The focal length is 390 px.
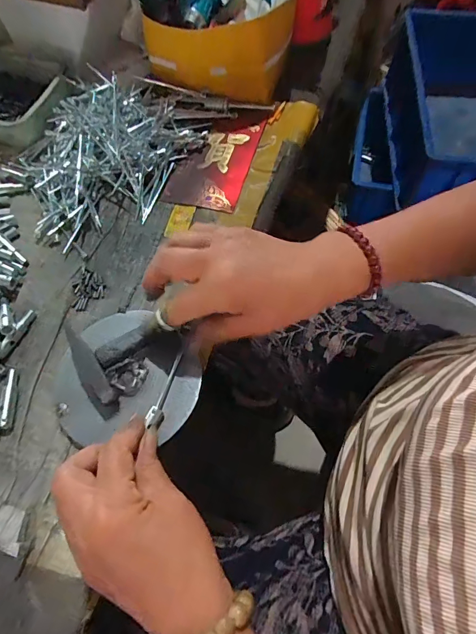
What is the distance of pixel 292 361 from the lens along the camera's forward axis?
463mm

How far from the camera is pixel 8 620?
27.0 cm

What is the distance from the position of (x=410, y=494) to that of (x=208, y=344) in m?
0.181

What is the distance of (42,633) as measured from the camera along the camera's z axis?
0.268 meters

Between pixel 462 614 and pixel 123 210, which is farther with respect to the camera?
pixel 123 210

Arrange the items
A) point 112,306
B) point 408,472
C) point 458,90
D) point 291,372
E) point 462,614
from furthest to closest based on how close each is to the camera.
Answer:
point 458,90 → point 291,372 → point 112,306 → point 408,472 → point 462,614

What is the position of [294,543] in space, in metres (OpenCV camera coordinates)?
(0.062, 0.250, 0.431)

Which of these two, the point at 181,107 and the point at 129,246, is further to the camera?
the point at 181,107

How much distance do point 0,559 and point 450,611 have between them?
0.302 metres

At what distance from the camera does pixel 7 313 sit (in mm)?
366

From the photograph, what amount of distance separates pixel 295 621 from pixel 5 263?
44.6 centimetres

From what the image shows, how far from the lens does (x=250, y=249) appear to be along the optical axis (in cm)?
29.4

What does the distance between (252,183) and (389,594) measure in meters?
0.399

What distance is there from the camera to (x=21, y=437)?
326 millimetres

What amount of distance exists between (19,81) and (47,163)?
0.168 meters

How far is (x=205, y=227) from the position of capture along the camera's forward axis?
0.309 meters

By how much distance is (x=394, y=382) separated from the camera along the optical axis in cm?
41.5

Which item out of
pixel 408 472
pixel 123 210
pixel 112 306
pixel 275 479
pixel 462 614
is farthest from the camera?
pixel 275 479

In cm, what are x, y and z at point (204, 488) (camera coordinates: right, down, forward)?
(-6.6, 33.0, 75.0)

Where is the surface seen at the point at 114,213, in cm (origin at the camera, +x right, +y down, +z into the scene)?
(-13.8, -11.5, 42.7)

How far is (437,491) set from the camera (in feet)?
0.813

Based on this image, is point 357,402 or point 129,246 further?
point 357,402

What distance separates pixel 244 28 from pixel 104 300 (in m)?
0.333
